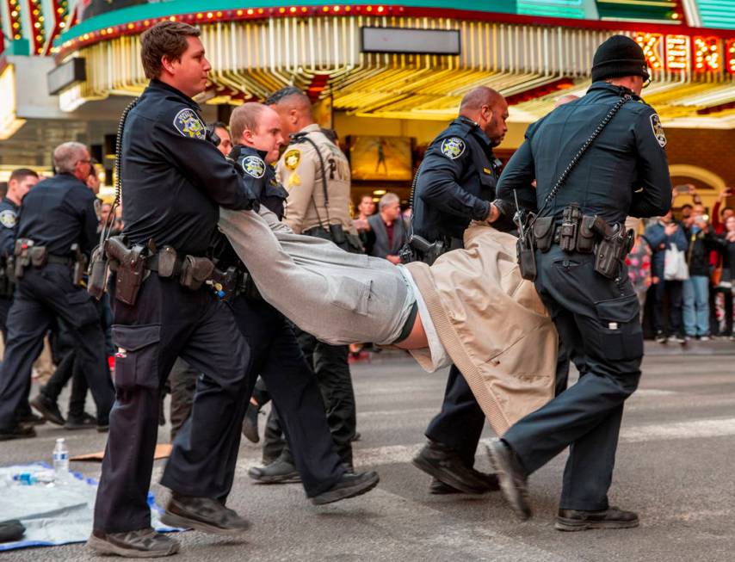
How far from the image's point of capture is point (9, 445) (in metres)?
7.91

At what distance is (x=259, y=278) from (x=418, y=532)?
1.32 metres

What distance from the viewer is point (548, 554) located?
14.7ft

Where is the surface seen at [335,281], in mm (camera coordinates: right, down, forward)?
(-132, 0, 4617)

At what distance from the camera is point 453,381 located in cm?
572

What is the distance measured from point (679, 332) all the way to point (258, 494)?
495 inches

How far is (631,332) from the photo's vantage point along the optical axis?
187 inches

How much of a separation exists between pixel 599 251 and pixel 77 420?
17.5ft

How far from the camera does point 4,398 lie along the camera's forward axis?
317 inches

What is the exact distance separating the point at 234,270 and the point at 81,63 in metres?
12.6

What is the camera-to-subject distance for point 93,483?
6.05 metres

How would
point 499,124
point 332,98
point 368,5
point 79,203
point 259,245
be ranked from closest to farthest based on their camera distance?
point 259,245, point 499,124, point 79,203, point 368,5, point 332,98

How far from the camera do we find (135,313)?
183 inches

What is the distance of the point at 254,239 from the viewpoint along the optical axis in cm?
470

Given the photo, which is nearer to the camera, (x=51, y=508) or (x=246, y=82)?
(x=51, y=508)

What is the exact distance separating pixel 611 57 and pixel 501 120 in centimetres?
121

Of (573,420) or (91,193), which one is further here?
(91,193)

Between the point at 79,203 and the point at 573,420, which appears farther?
the point at 79,203

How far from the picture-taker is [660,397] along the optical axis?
32.0 ft

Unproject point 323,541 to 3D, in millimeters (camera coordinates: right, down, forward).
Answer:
(-189, 1111, 4816)

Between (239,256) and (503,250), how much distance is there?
1204 millimetres

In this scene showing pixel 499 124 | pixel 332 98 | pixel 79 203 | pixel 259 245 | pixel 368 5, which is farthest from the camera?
pixel 332 98

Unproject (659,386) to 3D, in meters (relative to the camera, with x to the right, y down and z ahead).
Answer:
(2.76, 1.00, 10.68)
